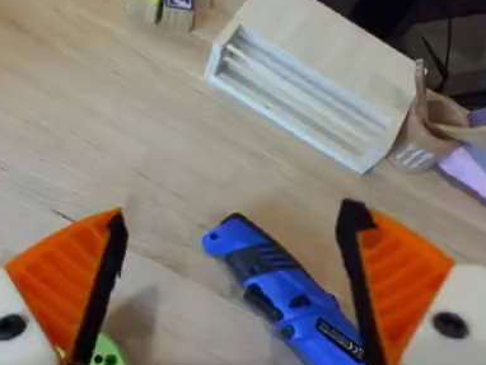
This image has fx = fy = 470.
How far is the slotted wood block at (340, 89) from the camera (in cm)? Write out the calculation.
True size ≈ 18.4 cm
Edges: (230, 22), (401, 127)
Apparent size = √((401 − 230)² + (127 − 22)²) = 201 px
Depth = focal length × true size / apparent size = 470 × 18.4 / 201 = 43.0 cm
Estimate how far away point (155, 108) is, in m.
0.437
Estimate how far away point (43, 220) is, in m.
0.378
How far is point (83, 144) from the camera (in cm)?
40.9
